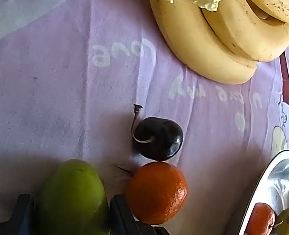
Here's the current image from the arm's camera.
> The green fruit at pixel (x=72, y=217) and the spot at pixel (x=75, y=52): how much farther off is the second one? Give it in mm.
42 millimeters
> The spot at pixel (x=72, y=24) and the spot at pixel (x=239, y=190): how much farther off is the second one? Give it in mm.
79 millimeters
> The spot at pixel (x=95, y=109) and the spot at pixel (x=190, y=5): how much farther off is the second one? Give it in mm.
23 millimeters
